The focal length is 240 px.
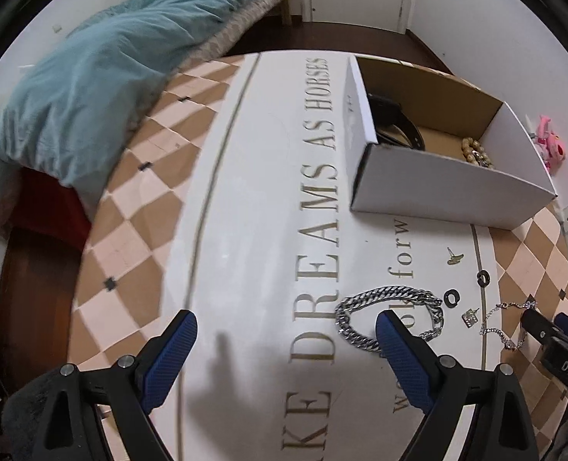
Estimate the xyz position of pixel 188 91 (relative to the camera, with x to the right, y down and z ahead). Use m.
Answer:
(-0.129, -0.191, 0.263)

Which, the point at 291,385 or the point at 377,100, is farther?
the point at 377,100

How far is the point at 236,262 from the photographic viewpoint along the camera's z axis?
0.517ft

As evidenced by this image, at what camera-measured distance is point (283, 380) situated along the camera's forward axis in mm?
123

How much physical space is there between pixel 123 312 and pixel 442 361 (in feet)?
0.665

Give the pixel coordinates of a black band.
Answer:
[397, 124]

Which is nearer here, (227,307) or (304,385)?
(304,385)

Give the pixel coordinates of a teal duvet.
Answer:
(83, 83)

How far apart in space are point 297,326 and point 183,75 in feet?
1.260

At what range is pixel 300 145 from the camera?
199 millimetres

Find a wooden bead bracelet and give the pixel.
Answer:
(477, 156)

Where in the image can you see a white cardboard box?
(450, 187)

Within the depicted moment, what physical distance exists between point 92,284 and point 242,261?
14.6 cm

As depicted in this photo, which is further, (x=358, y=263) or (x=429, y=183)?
(x=358, y=263)

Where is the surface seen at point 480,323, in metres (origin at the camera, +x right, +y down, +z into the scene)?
(0.150, 0.067, 0.122)

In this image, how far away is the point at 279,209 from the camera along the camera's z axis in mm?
173

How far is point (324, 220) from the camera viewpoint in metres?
0.166

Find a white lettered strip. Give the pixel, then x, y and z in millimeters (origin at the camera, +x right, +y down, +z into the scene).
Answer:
[268, 199], at (-12, -24, 177)

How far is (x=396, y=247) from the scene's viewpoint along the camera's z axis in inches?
6.05

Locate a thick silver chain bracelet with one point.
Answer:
[356,300]

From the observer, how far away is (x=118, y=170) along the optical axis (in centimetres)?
21.1

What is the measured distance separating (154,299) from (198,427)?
98 mm

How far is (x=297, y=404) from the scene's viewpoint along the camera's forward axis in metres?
0.116
